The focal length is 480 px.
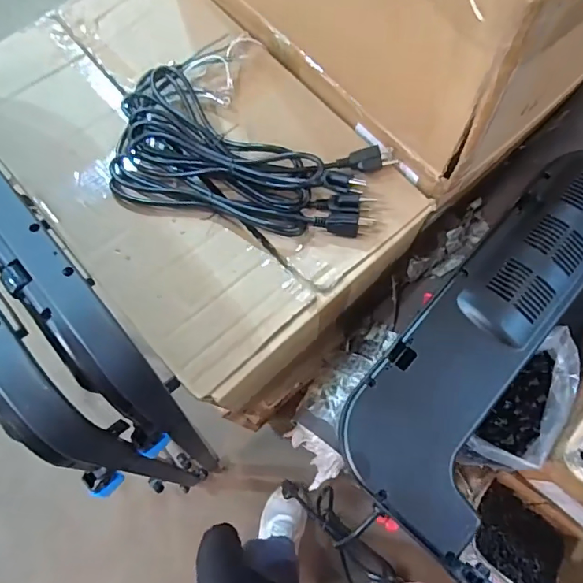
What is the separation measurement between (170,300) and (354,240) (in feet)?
0.698

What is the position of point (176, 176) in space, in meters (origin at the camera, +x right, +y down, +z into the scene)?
(-0.138, -0.138, 0.571)

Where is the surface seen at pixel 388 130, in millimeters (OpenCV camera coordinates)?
(110, -182, 539)

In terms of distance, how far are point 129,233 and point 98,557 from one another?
1.253 m

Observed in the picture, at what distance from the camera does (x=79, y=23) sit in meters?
0.625

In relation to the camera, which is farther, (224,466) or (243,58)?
(224,466)

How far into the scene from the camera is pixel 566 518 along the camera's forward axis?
62.4 cm

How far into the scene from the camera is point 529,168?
62.6 centimetres

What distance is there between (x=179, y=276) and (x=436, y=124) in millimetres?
313

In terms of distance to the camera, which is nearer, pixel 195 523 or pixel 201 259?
pixel 201 259

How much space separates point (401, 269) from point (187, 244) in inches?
10.53

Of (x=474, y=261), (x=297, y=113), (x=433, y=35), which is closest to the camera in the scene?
(x=433, y=35)

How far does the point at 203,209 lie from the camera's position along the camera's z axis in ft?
1.819

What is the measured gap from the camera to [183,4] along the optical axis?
63.6 cm

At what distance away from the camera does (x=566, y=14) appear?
35.0cm

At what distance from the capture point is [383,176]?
1.809 feet

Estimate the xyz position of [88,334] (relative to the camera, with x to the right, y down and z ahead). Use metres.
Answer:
(-0.156, 0.033, 0.367)

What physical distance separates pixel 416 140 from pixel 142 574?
121.8 centimetres

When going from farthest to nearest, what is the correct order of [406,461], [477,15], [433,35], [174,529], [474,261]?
[174,529], [474,261], [406,461], [433,35], [477,15]

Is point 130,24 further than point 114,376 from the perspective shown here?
Yes

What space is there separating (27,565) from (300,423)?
4.197 ft

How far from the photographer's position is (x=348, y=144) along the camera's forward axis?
575mm

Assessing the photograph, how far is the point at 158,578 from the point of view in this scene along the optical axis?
3.880ft
